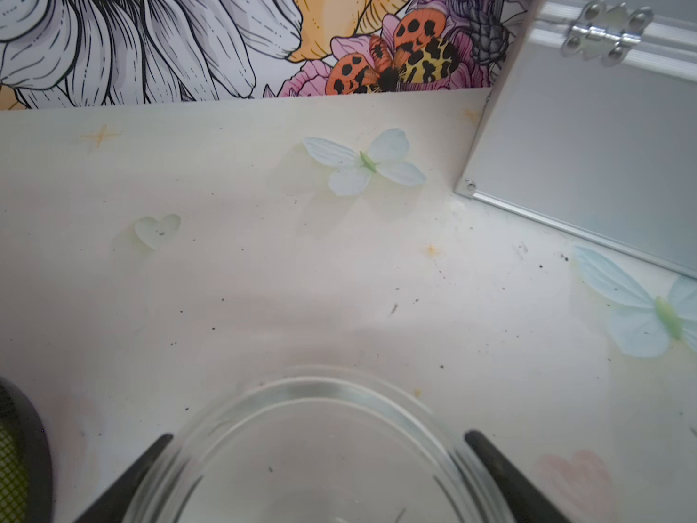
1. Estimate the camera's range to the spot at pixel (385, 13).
326 mm
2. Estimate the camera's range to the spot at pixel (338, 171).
286 mm
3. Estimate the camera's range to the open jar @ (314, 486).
150 mm
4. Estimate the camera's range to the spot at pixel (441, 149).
319 mm
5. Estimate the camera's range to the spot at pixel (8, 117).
274 mm
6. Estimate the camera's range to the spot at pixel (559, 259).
258 mm
